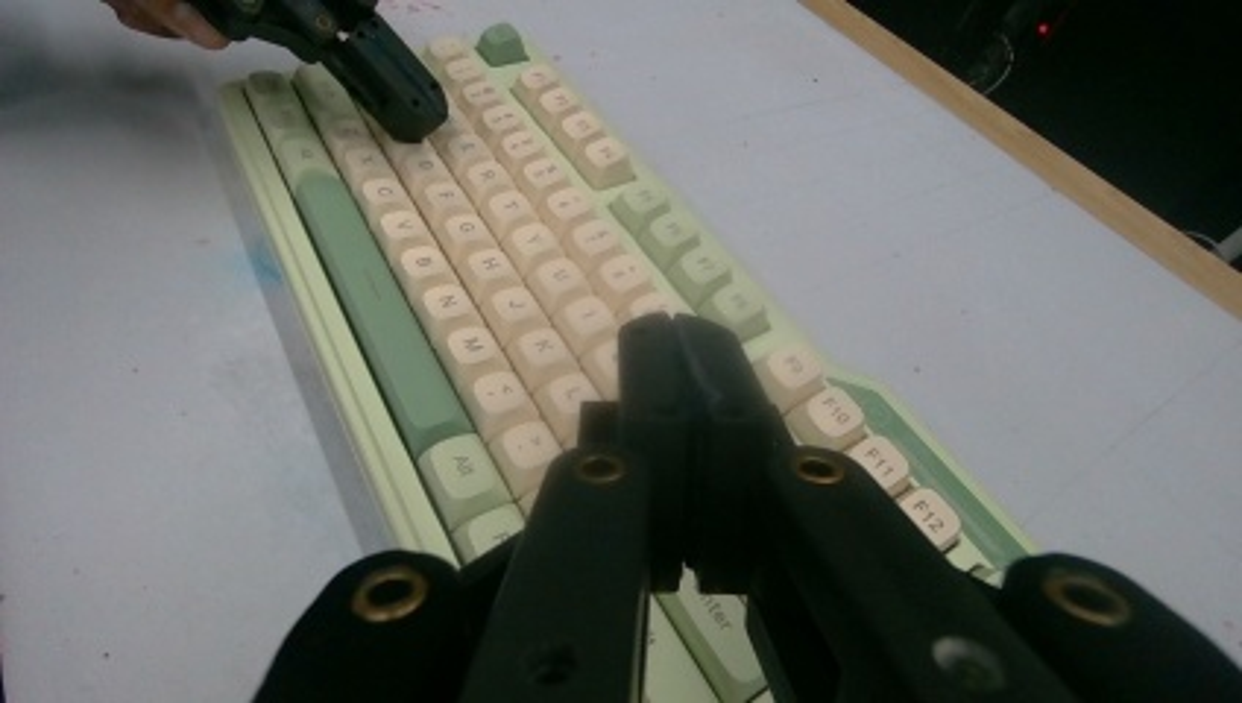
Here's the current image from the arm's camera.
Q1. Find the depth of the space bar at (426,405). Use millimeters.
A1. 177 millimeters

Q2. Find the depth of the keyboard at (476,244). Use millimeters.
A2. 217 millimeters

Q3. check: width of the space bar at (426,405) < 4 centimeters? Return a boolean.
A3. true

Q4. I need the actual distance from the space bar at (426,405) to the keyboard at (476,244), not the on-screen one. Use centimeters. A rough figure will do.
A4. 7 centimeters

